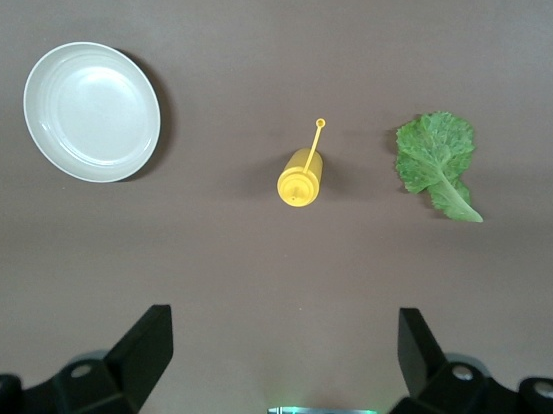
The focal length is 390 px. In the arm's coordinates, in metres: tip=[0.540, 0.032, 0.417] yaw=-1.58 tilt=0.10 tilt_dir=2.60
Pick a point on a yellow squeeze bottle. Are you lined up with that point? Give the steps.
Yellow squeeze bottle: at (299, 179)
Going straight down, the gripper lands at: (314, 179)
Gap right in the picture: about -0.016 m
Gap up in the picture: about 0.002 m
Picture right, in the arm's axes = (cos(yaw), sin(yaw)) = (cos(-1.58), sin(-1.58)) = (-0.009, -1.000)
Picture up, in the arm's axes = (-sin(yaw), cos(yaw)) = (1.000, -0.009)
Move = gap right * picture right + gap up * picture up = -0.016 * (-0.009, -1.000) + 0.002 * (1.000, -0.009) = (0.002, 0.016) m
Target = tip + move = (0.540, 0.032) + (0.002, 0.016) = (0.542, 0.048) m
Distance to move = sqrt(0.002^2 + 0.016^2) = 0.016 m
Lined up (within 0.02 m)? 0.016 < 0.02, so yes
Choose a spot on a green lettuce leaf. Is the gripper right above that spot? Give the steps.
Green lettuce leaf: at (435, 143)
Going straight down, the gripper lands at: (314, 179)
Gap right in the picture: about 0.165 m
Gap up in the picture: about 0.026 m
Picture right, in the arm's axes = (cos(yaw), sin(yaw)) = (cos(-1.58), sin(-1.58)) = (-0.009, -1.000)
Picture up, in the arm's axes = (-sin(yaw), cos(yaw)) = (1.000, -0.009)
Move = gap right * picture right + gap up * picture up = 0.165 * (-0.009, -1.000) + 0.026 * (1.000, -0.009) = (0.025, -0.165) m
Target = tip + move = (0.540, 0.032) + (0.025, -0.165) = (0.565, -0.133) m
Distance to move = sqrt(0.025^2 + (-0.165)^2) = 0.167 m
Lined up (within 0.02 m)? 0.167 >= 0.02, so no
